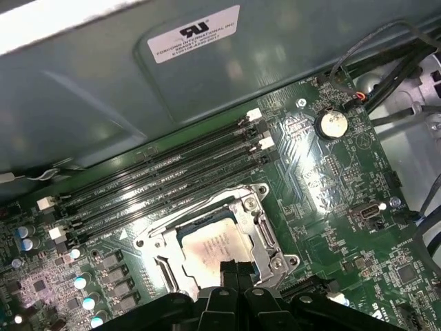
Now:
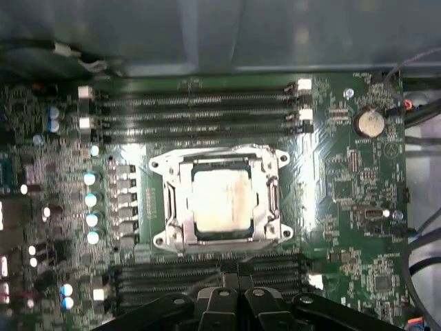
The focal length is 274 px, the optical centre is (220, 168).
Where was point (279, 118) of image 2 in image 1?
[243, 153]
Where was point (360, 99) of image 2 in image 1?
[315, 104]
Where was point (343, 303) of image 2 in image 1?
[376, 309]
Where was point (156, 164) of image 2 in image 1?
[141, 242]
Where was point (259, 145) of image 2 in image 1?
[233, 186]
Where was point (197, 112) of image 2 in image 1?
[162, 177]
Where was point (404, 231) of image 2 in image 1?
[407, 217]
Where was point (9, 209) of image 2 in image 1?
out of view
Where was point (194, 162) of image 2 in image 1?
[177, 227]
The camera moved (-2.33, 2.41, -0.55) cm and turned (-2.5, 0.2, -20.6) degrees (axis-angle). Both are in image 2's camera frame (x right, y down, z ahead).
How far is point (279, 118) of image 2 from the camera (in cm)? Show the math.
Same point in image 1: (243, 153)
Lens distortion: small
Without the rotation = (243, 153) rotated by (2.5, -0.2, 20.6) degrees = (248, 150)
Parallax in y = 150 - 118 = 32 px
Pixels from centre = 150 - 168 = -18 px
Depth = (focal length * move down - pixels from centre * move ahead) / parallax = (274 * 2.41 - (-18) * (-0.55)) / 32 = (660.34 - 9.9) / 32 = 650.44 / 32 = 20.3 cm
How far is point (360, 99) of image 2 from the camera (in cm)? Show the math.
Same point in image 1: (315, 104)
Lens distortion: small
Without the rotation = (315, 104) rotated by (2.5, -0.2, 20.6) degrees = (333, 129)
Parallax in y = 129 - 99 = 30 px
Pixels from centre = 129 - 168 = -39 px
Depth = (focal length * move down - pixels from centre * move ahead) / parallax = (274 * 2.41 - (-39) * (-0.55)) / 30 = (660.34 - 21.45) / 30 = 638.89 / 30 = 21.3 cm
